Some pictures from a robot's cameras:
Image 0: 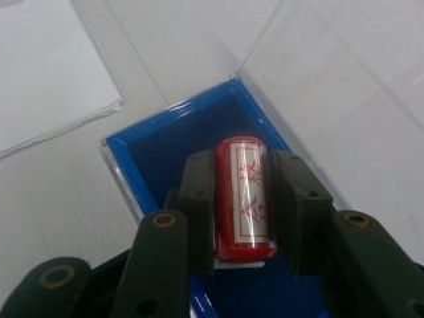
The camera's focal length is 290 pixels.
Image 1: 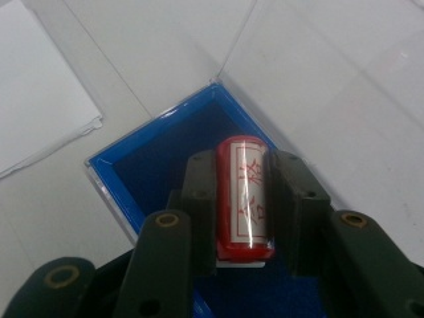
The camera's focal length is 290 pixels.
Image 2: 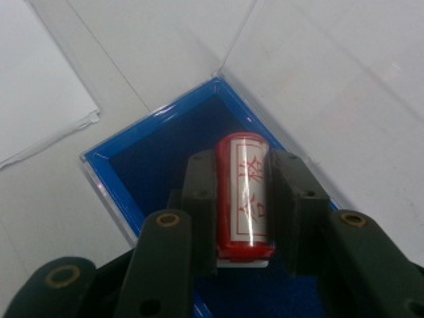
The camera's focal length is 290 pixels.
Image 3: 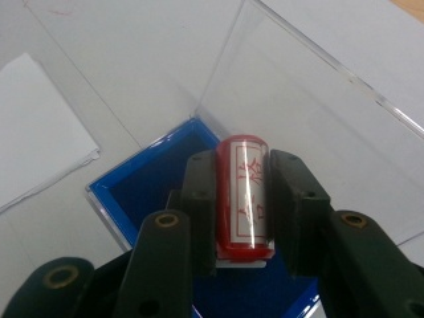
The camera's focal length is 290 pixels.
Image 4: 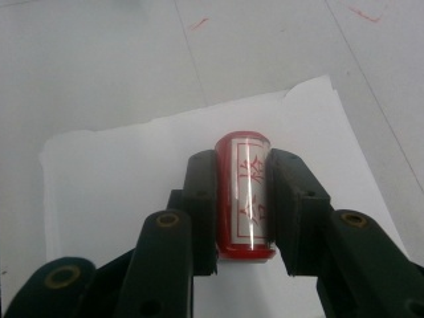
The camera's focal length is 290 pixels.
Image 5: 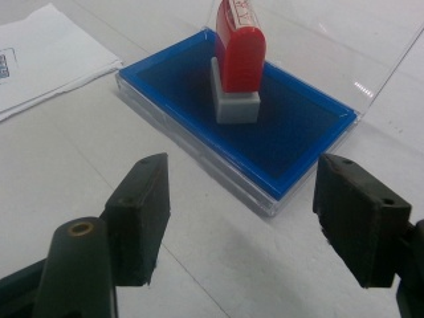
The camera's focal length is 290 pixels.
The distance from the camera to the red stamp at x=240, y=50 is 13.7 cm.
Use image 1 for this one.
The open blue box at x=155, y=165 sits 14.6 cm from the camera.
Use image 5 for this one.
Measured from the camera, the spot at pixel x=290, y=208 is 15.2 cm away.
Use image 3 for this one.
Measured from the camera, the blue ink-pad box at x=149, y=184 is 17.5 cm away.
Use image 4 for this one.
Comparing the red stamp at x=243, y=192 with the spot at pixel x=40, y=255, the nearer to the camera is the red stamp at x=243, y=192.
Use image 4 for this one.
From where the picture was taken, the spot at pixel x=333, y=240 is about 6.6 cm away.
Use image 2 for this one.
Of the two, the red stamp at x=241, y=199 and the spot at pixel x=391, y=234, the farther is the spot at pixel x=391, y=234.
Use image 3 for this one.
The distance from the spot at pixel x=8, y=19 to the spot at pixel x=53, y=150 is 14.7 cm.
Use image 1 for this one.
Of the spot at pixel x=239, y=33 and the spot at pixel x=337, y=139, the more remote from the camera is the spot at pixel x=239, y=33.
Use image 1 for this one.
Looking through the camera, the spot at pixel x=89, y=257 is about 14.3 cm away.
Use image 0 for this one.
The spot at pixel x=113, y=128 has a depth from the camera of 17.1 cm.
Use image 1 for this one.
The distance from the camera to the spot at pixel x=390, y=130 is 17.8 cm.
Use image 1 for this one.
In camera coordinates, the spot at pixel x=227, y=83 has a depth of 18.5 cm.
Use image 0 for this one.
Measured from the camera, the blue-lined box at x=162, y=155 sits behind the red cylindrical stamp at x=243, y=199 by 6.1 cm.
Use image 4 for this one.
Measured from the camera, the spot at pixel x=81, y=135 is 14.4 cm away.
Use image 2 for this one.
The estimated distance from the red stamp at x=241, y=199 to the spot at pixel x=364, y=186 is 10.3 cm.
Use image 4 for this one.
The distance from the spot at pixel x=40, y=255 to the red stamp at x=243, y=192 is 9.8 cm.
